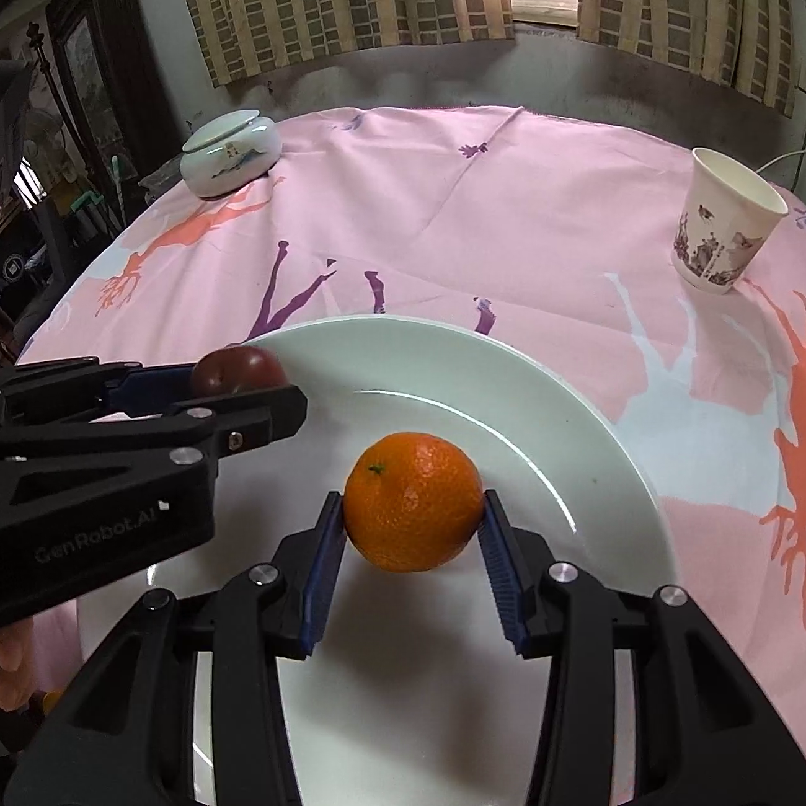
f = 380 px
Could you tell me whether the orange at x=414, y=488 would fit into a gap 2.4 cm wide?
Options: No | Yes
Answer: No
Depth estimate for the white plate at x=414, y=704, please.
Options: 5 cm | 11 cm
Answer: 11 cm
